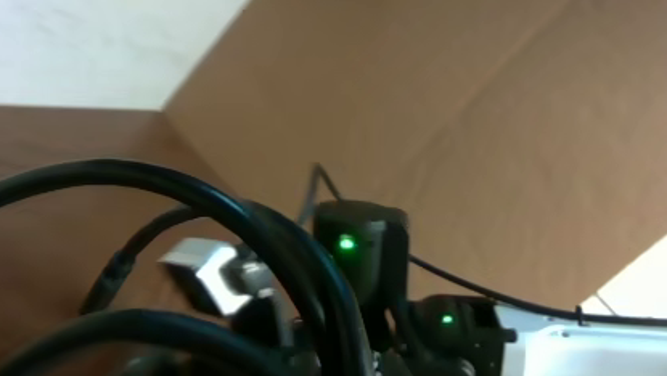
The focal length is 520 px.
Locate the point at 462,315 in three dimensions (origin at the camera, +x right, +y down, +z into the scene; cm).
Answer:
(9.1, 9.1, 36.6)

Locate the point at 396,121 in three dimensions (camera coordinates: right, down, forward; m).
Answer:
(0.113, -0.118, 0.934)

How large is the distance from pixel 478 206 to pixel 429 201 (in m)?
0.086

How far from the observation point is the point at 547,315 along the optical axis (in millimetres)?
372

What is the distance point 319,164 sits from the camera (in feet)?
3.215

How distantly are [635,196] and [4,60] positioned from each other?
94.4 cm

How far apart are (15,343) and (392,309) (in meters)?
0.335

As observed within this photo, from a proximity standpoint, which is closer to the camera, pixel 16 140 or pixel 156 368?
pixel 156 368

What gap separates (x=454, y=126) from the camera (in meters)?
0.912

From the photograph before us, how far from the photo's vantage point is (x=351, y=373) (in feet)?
0.266

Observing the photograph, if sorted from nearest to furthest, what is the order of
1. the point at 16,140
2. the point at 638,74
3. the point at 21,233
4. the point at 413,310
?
1. the point at 413,310
2. the point at 21,233
3. the point at 16,140
4. the point at 638,74

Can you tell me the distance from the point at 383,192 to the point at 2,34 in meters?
0.616

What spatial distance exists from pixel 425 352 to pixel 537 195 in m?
0.628

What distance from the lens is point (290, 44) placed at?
37.65 inches

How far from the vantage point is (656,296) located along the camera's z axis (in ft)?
10.162

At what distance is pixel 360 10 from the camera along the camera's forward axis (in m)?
0.918

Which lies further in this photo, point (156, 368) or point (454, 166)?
point (454, 166)

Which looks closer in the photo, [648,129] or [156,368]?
[156,368]

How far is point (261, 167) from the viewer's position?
1.009 metres

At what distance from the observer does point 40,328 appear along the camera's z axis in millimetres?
483

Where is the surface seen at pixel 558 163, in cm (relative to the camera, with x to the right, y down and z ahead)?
(38.5, -4.2, 88.1)

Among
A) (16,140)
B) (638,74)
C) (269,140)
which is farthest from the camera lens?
(269,140)

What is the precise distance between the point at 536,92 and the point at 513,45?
0.285 ft
